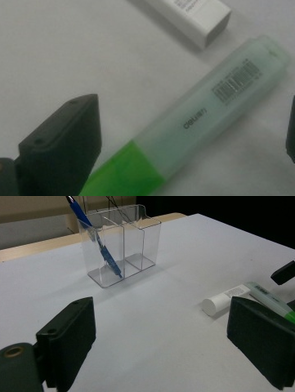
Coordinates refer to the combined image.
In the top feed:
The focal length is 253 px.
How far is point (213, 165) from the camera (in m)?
0.122
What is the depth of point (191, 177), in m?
0.121
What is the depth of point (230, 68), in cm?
11.6
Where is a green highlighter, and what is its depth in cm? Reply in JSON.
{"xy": [186, 130], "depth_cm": 11.0}
